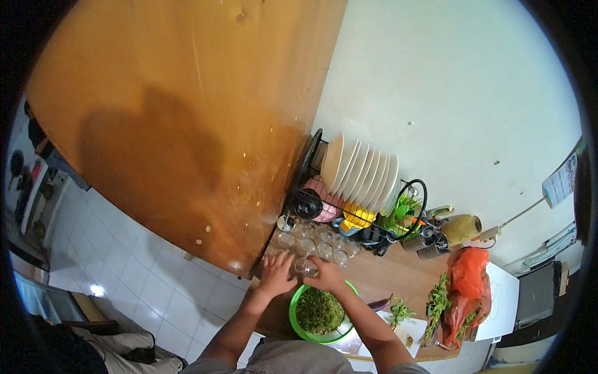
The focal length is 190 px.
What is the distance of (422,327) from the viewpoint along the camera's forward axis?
2.082 feet

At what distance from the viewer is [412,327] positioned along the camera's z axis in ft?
2.089

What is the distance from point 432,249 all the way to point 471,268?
0.384 meters

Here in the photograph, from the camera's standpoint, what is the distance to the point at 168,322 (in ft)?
3.277

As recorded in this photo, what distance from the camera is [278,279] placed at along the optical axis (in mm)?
525

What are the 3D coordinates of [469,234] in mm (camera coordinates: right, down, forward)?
(820, 181, 620)

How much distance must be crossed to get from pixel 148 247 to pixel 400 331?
6.668 ft

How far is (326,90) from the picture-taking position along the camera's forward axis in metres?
0.522

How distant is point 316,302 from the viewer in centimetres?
64.1

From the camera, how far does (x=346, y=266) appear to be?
0.742 metres

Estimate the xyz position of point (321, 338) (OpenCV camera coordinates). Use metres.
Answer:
(0.093, 0.544, 0.581)

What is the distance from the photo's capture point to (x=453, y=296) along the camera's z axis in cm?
66.1

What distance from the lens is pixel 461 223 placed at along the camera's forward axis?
2.148ft

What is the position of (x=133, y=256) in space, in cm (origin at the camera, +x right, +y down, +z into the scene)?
(-148.5, 54.7, 118.6)
